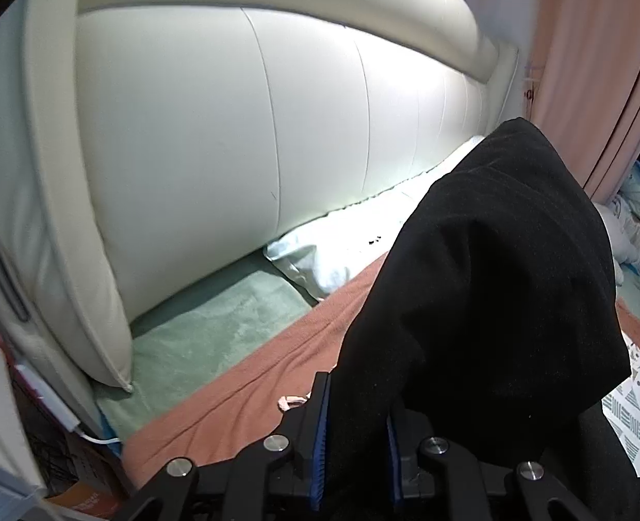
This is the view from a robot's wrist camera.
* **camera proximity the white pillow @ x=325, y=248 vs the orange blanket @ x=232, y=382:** The orange blanket.
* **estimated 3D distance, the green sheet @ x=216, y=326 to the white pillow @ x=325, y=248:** 204 millimetres.
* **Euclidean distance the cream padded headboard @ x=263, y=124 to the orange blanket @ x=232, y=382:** 319 millimetres.
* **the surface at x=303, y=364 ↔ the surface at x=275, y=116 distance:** 320 millimetres.
